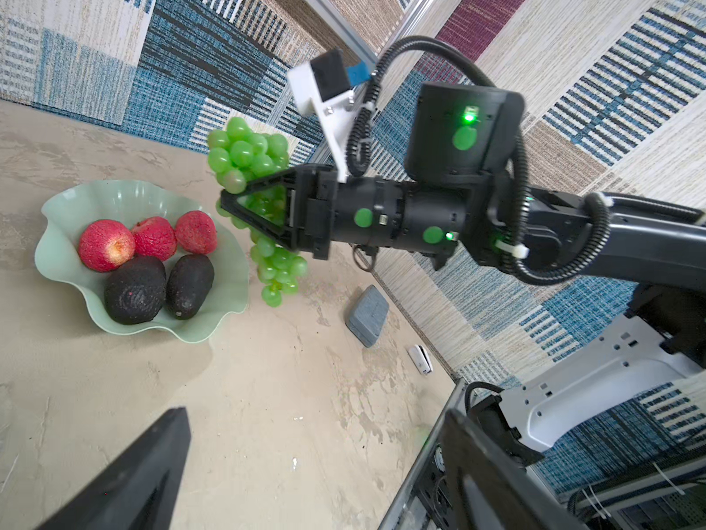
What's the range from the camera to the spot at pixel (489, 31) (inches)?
27.6 inches from the camera.

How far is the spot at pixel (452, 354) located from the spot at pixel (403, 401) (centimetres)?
roughly 29.4 centimetres

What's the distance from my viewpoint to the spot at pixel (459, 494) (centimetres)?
The camera is 9.2 centimetres from the spot at pixel (459, 494).

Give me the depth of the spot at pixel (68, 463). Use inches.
Roughly 8.2 inches.

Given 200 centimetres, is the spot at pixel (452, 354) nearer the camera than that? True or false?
true

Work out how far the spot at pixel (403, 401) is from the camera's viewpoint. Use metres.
That's 0.564 metres.

